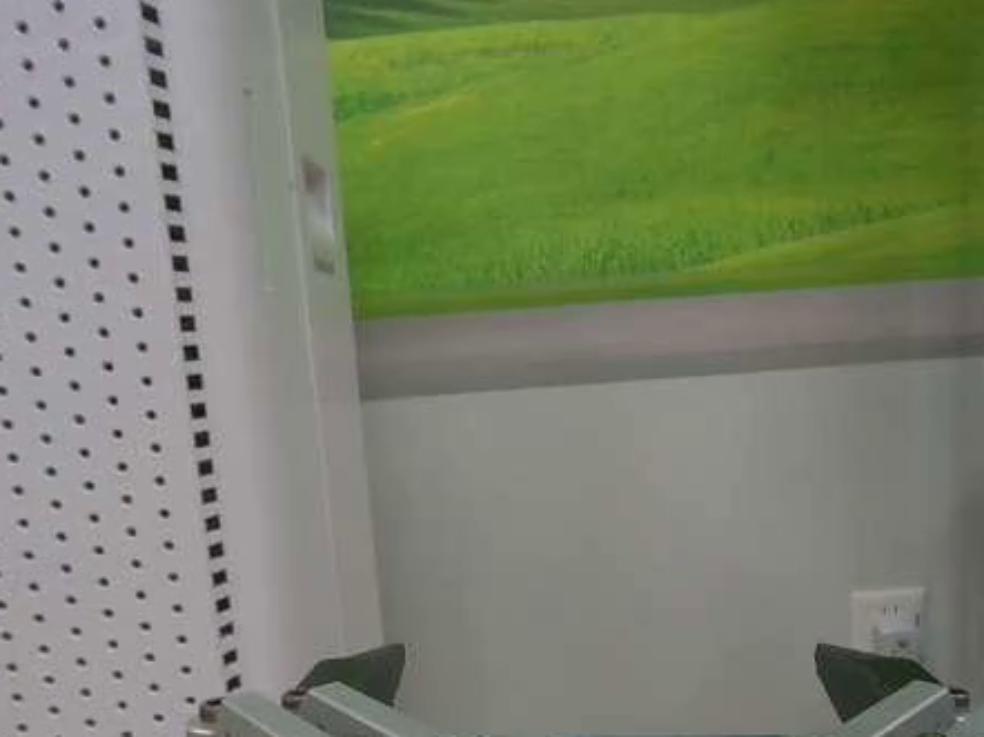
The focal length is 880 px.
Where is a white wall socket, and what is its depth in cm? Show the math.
Pixel: (887, 615)
Edges: (851, 624), (922, 624)
Apparent size = 922 − 851 = 71 px
Actual size ≈ 7.9 cm
Distance = focal length × actual size / apparent size = 880 × 7.9 / 71 = 97.9 cm
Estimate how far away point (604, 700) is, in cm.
101.5
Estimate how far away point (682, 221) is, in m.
0.934
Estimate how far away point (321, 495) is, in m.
0.544
